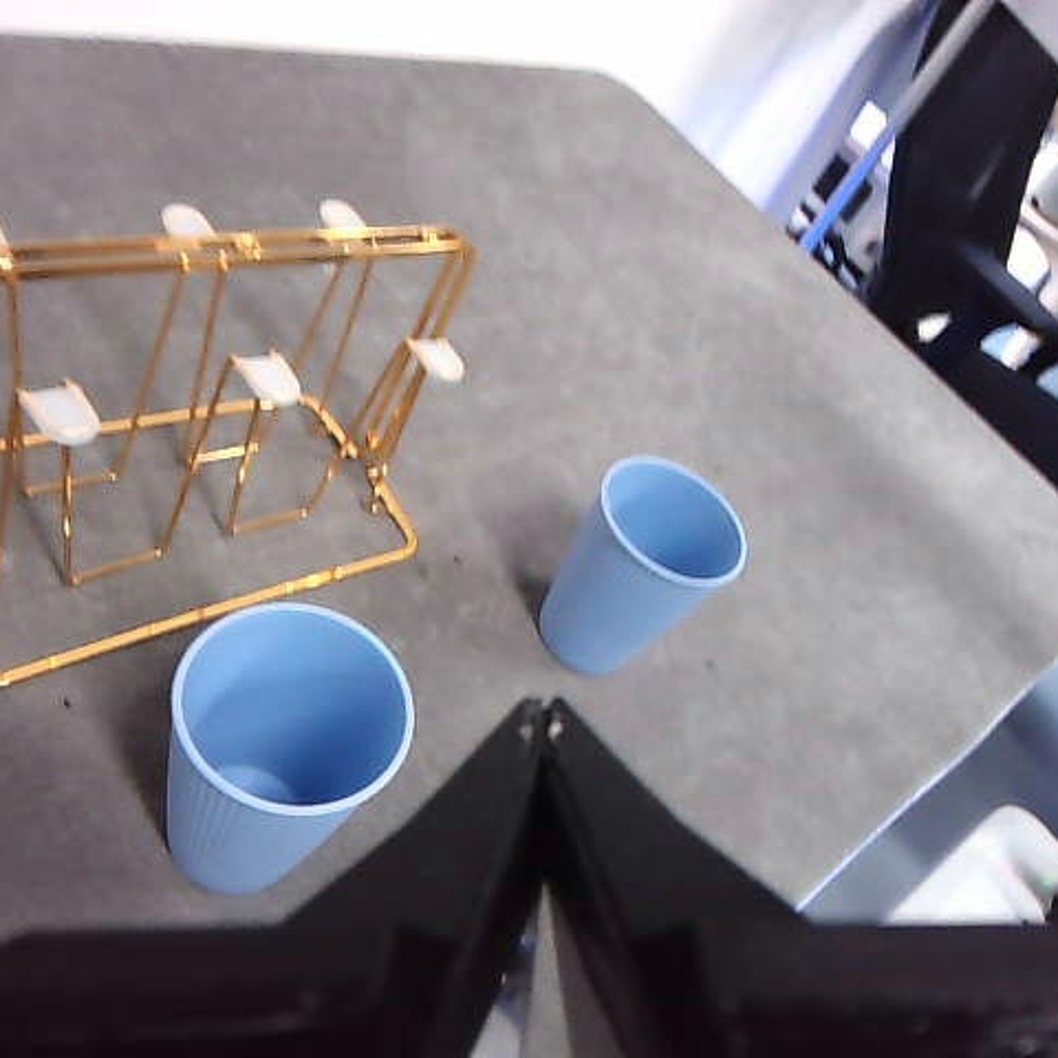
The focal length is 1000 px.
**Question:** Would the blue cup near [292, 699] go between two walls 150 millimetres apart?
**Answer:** Yes

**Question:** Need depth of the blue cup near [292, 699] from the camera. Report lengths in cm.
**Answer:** Around 40.6 centimetres

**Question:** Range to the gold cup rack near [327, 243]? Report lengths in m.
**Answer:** Around 0.424 metres

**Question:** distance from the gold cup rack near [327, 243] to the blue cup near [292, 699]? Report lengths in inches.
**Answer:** Around 7.5 inches

